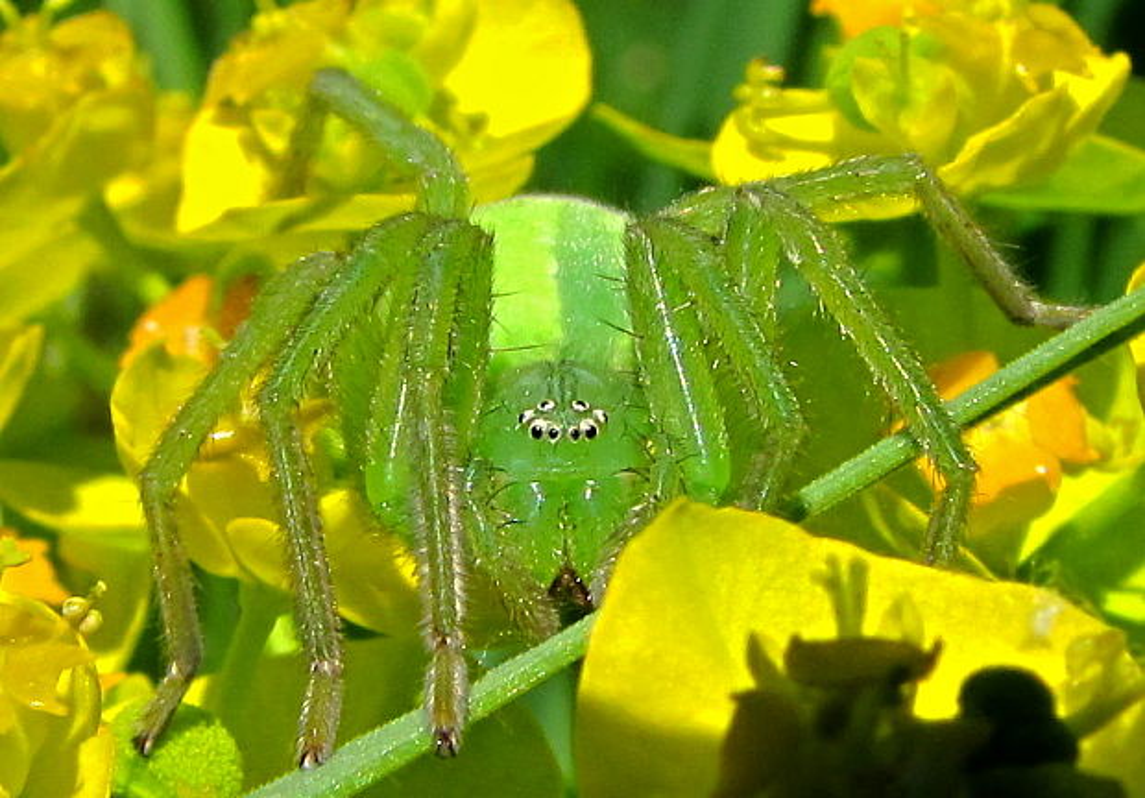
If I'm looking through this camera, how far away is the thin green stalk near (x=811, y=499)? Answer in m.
0.085 m

